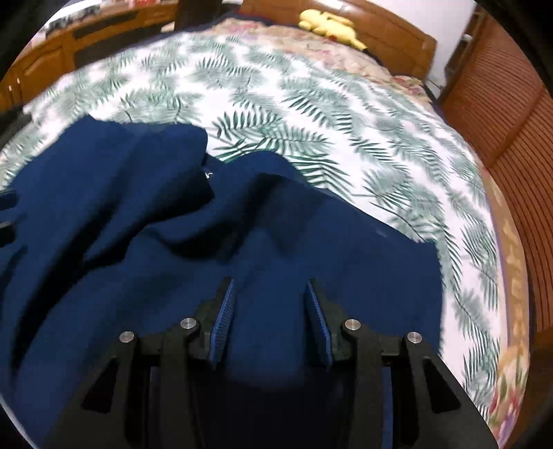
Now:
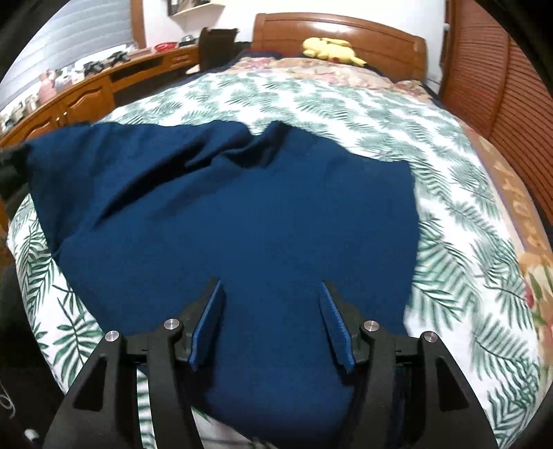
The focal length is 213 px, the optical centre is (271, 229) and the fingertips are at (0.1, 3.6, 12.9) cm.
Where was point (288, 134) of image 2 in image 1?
[277, 188]
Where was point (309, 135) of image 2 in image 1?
[311, 190]
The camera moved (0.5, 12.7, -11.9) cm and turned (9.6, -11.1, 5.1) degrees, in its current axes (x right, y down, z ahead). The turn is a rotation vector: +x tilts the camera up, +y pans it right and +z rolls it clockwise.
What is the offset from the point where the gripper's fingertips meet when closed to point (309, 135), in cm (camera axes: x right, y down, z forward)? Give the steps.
Match in image 1: (311, 190)
Lens distortion: too large to triangulate
Depth by eye ≈ 27.6 cm
Right of the camera ≈ 5.5 cm
Down from the camera ≈ -13.3 cm
Offset = (right, down, depth) - fingertips = (5.5, -13.3, 27.6) - (0.1, 3.6, 12.9) = (5.4, -16.9, 14.7) cm
Is that point where the fingertips would close? no
